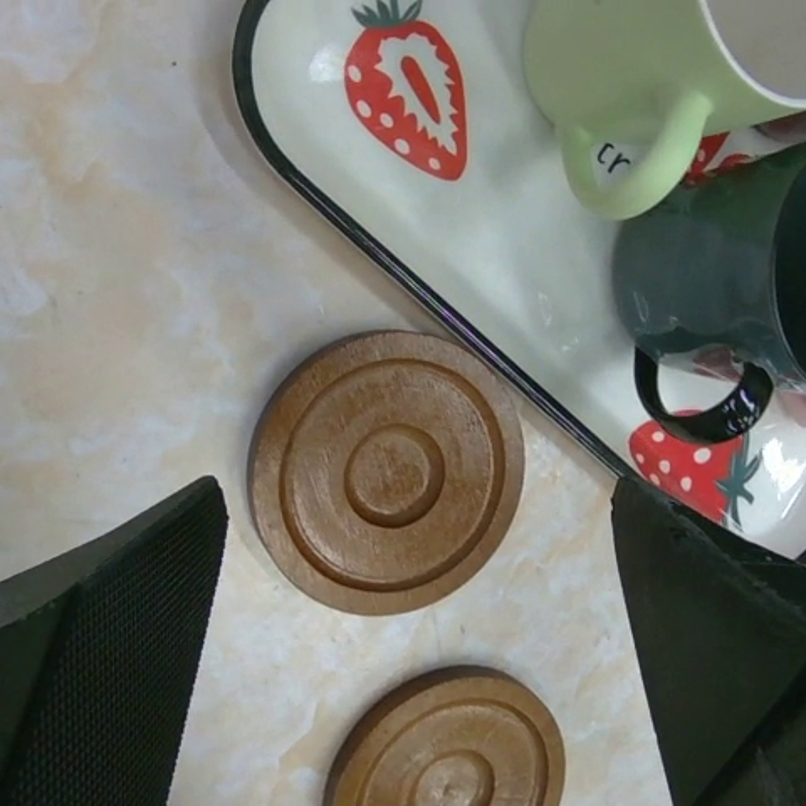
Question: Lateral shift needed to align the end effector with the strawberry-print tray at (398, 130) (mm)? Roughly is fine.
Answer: left 8

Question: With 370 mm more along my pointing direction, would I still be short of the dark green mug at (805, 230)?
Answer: no

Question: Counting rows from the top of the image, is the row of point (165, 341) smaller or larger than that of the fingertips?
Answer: smaller

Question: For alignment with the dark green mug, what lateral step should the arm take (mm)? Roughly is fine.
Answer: right 155

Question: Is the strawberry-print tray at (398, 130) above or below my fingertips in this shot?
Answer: above

